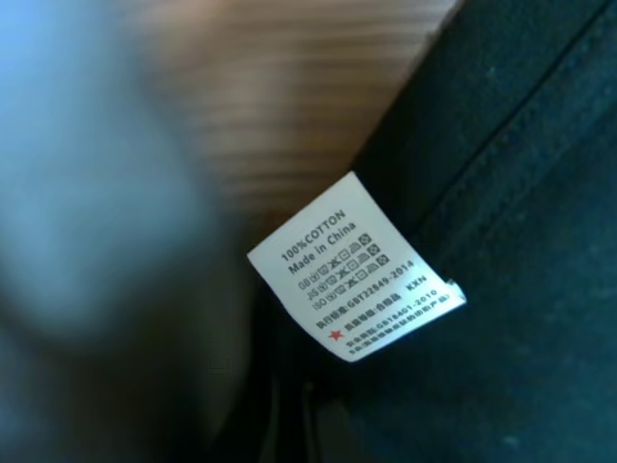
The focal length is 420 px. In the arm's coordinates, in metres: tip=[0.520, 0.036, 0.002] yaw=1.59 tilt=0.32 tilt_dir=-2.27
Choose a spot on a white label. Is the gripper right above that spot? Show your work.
White label: pixel (360, 291)
Spot straight below the gripper: (294, 366)
Error right in the picture ≈ 0.014 m
Error up in the picture ≈ 0.022 m
Picture right, in the arm's axes = (cos(yaw), sin(yaw)) = (cos(1.59), sin(1.59)) = (-0.019, 1.000)
Picture up, in the arm's axes = (-sin(yaw), cos(yaw)) = (-1.000, -0.019)
Move = error right × picture right + error up × picture up = 0.014 × (-0.019, 1.000) + 0.022 × (-1.000, -0.019) = (-0.022, 0.014) m
Goal = tip + move = (0.520, 0.036) + (-0.022, 0.014) = (0.498, 0.050) m
Distance to move = √((-0.022)² + 0.014²) = 0.026 m
Lined up (within 0.02 m)? 0.026 ≥ 0.02, so no
